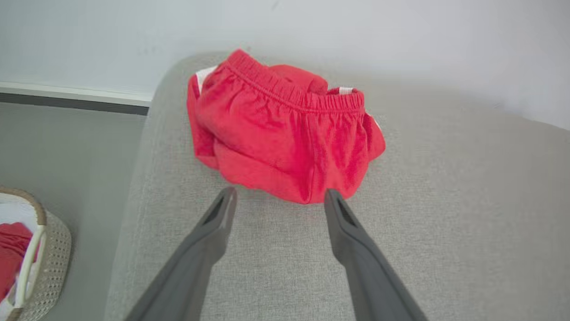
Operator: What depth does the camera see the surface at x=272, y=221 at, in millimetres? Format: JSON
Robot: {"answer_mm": 206}
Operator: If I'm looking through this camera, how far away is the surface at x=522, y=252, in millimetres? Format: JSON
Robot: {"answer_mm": 232}
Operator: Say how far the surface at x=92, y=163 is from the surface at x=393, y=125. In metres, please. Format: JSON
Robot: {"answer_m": 0.636}
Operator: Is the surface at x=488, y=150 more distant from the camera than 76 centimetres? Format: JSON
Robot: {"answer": false}
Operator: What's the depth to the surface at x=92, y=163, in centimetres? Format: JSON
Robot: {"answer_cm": 51.5}
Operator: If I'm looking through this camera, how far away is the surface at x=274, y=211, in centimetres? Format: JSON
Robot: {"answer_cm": 21.0}
